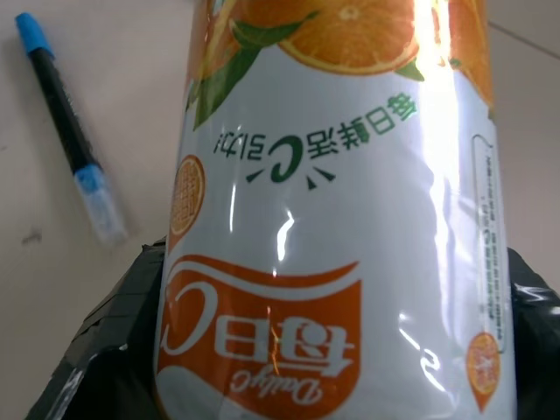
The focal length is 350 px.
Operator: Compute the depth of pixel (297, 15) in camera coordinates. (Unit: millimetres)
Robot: roughly 57 millimetres
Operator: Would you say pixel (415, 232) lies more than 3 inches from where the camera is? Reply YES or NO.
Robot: NO
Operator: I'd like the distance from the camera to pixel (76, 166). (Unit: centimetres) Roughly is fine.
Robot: roughly 14 centimetres
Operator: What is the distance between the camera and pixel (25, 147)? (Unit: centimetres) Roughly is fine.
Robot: roughly 16 centimetres
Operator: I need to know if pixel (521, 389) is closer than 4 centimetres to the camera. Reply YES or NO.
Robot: NO
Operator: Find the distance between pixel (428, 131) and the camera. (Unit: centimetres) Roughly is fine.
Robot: roughly 6 centimetres
